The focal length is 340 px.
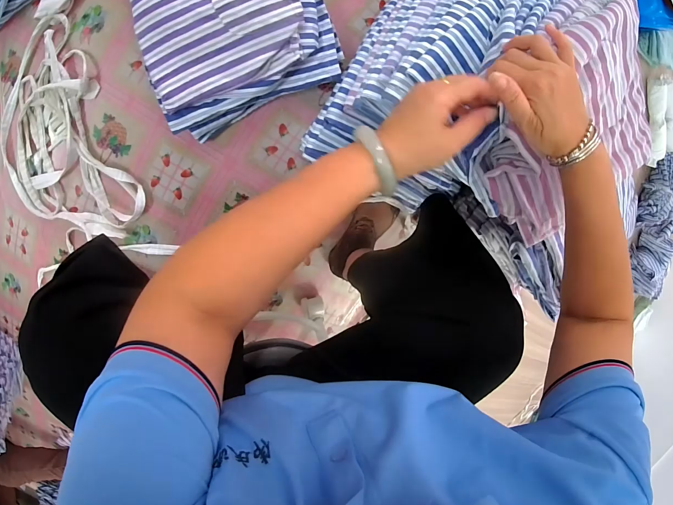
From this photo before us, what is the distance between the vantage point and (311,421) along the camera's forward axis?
0.731 feet

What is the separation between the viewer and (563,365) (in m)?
0.26

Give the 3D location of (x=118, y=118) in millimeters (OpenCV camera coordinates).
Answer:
(-383, -216, 453)

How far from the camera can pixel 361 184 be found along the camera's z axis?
0.27m

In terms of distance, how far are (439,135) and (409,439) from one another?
0.760ft

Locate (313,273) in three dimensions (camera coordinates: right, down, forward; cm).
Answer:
(-4.9, 4.5, 71.8)

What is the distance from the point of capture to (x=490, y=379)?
0.33 meters

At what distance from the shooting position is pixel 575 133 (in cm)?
22.5

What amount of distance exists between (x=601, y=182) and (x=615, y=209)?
0.106ft

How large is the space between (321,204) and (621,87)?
1.306 feet

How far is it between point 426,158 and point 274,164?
14.81 inches

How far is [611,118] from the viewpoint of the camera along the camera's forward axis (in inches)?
11.38

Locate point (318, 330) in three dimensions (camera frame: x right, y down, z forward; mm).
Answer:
(-40, 162, 690)

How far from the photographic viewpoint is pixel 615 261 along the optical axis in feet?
0.78

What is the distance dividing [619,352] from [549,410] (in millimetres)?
104

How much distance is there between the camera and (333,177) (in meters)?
0.26

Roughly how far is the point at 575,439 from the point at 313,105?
58.7cm

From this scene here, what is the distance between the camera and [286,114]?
542mm
